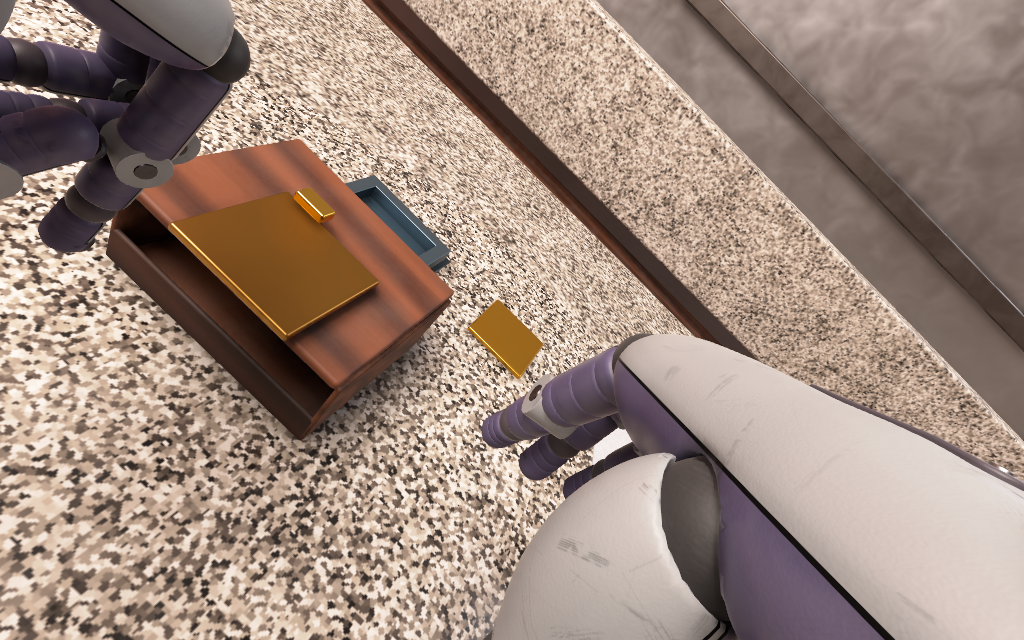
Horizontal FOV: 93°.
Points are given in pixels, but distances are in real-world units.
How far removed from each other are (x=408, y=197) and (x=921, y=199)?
3.198ft

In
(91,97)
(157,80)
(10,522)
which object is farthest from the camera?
(10,522)

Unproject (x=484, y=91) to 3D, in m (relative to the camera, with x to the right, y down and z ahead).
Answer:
(-0.096, -0.800, 1.715)

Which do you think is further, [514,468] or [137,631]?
[514,468]

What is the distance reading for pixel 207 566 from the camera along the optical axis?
0.26 meters

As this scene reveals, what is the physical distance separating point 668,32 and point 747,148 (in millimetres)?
282

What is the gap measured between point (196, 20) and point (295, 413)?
237mm

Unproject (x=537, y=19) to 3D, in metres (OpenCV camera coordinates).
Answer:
(0.047, -0.554, 0.902)

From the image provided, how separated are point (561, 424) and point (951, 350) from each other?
4.074 ft

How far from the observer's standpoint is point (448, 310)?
1.668ft

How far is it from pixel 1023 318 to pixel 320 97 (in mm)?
1285

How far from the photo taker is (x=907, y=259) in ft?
3.23

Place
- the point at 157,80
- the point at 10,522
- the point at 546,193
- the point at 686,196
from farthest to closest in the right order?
the point at 686,196 > the point at 546,193 > the point at 10,522 > the point at 157,80

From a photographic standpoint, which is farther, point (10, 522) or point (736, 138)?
point (736, 138)

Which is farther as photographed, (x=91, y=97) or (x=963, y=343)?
(x=963, y=343)

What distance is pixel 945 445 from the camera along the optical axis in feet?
0.22

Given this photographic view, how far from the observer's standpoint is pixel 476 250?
0.61 metres

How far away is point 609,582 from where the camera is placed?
75 mm

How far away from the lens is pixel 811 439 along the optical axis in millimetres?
66

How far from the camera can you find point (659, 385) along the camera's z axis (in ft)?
0.33

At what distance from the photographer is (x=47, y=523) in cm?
23.4

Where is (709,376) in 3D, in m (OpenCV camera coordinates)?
(0.038, 0.011, 0.093)

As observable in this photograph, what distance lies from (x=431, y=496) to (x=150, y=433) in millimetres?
184
